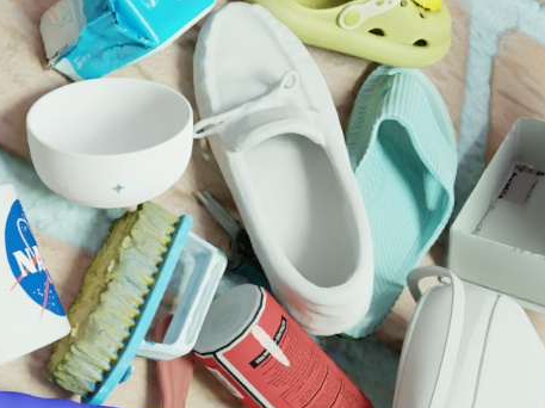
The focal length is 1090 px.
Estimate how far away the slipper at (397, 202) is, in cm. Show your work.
Opposite edges: (379, 66), (374, 331)
Actual size across the view ≈ 20.0 cm
Size in the image = √((379 − 374)² + (331 − 66)²) = 265 px
Distance from the camera = focal length × actual size ÷ size in the image = 1090 × 20.0 ÷ 265 = 82.3 cm
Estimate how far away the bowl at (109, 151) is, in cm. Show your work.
Opposite edges: (26, 142), (193, 142)
Actual size across the view ≈ 10.6 cm
Size in the image = 193 − 26 = 167 px
Distance from the camera = focal length × actual size ÷ size in the image = 1090 × 10.6 ÷ 167 = 69.2 cm
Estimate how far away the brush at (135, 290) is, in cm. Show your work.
Opposite edges: (180, 215), (96, 405)
Actual size across the view ≈ 13.0 cm
Size in the image = √((180 − 96)² + (405 − 215)²) = 208 px
Distance from the camera = focal length × actual size ÷ size in the image = 1090 × 13.0 ÷ 208 = 68.1 cm
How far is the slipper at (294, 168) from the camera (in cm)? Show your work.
Opposite edges: (210, 15), (360, 322)
Actual size across the view ≈ 23.4 cm
Size in the image = √((360 − 210)² + (322 − 15)²) = 342 px
Distance from the camera = focal length × actual size ÷ size in the image = 1090 × 23.4 ÷ 342 = 74.6 cm
